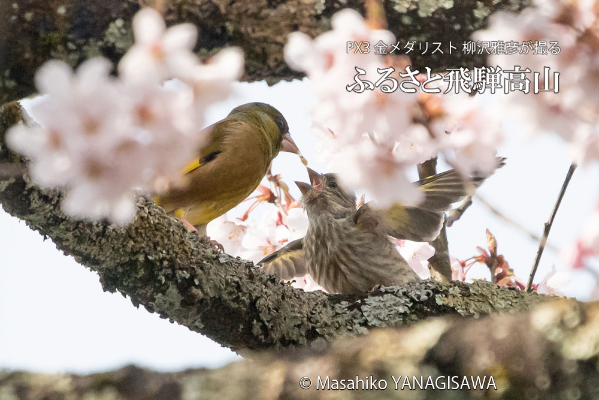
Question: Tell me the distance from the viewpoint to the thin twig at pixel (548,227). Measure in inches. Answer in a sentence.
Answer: I'd say 19.7 inches.

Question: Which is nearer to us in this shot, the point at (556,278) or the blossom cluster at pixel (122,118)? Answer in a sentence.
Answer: The closer one is the blossom cluster at pixel (122,118).

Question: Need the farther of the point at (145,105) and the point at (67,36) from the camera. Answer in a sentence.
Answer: The point at (67,36) is more distant.

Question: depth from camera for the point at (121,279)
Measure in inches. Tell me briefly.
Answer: About 18.3 inches.

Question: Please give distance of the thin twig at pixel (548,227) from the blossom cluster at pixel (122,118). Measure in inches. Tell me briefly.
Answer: Looks like 10.7 inches.

